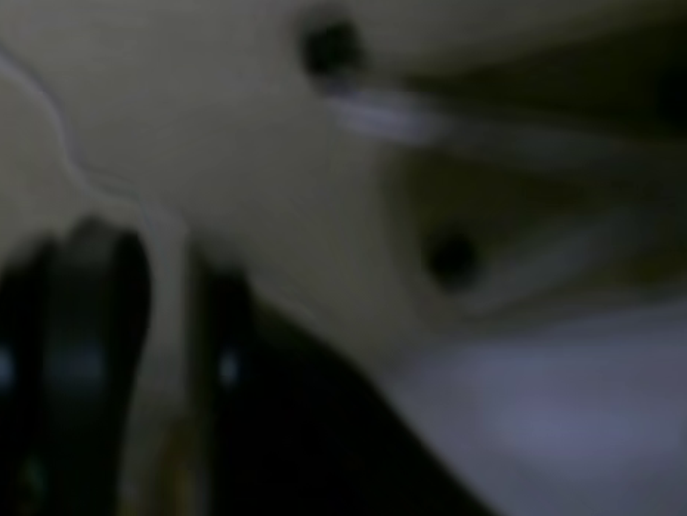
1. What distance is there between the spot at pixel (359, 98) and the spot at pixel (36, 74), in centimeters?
The 3D distance between the spot at pixel (359, 98) and the spot at pixel (36, 74) comes to 8.1 cm.
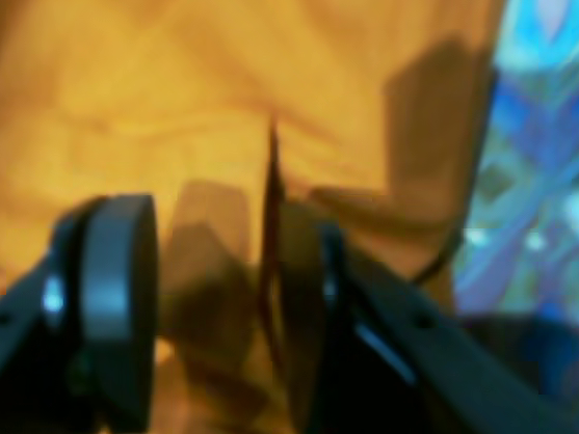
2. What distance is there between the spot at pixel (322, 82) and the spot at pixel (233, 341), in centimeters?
The 3D distance between the spot at pixel (322, 82) and the spot at pixel (233, 341) comes to 6.5 cm.
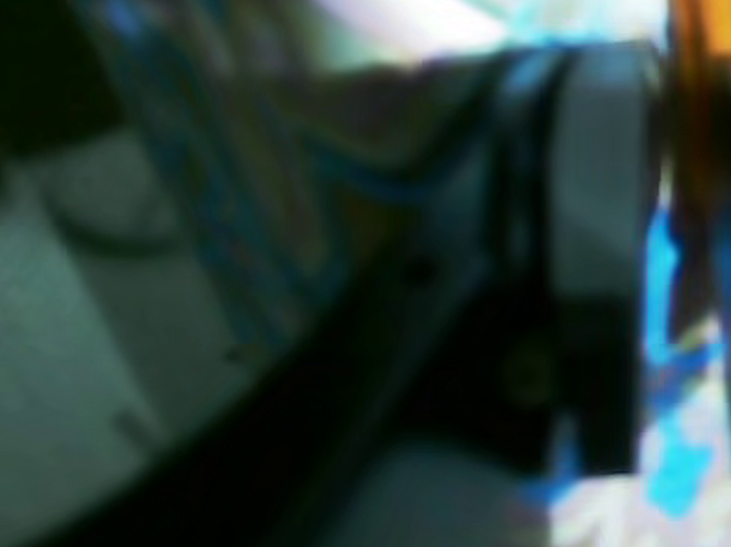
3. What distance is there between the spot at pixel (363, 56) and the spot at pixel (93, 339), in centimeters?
The 3D distance between the spot at pixel (363, 56) and the spot at pixel (93, 339) comes to 90.1 cm.
